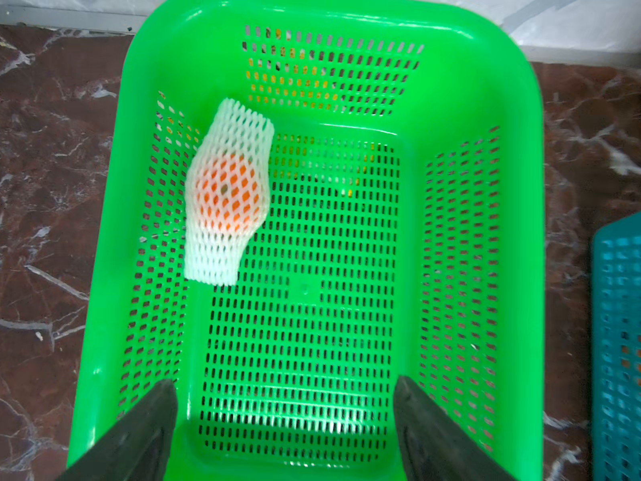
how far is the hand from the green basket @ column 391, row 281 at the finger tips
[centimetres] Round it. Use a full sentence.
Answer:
Measured at the fingertips, my distance to the green basket is 19 centimeters.
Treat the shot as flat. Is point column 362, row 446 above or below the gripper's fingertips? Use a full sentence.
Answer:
In the shot, point column 362, row 446 is below the gripper's fingertips.
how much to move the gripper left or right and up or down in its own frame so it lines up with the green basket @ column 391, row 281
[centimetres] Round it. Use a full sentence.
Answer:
The in-plane displacement from the gripper axis to the green basket @ column 391, row 281 amounts to 10 centimeters right and 6 centimeters down.
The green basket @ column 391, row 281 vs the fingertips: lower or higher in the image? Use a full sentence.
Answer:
The green basket @ column 391, row 281 is higher in the image.
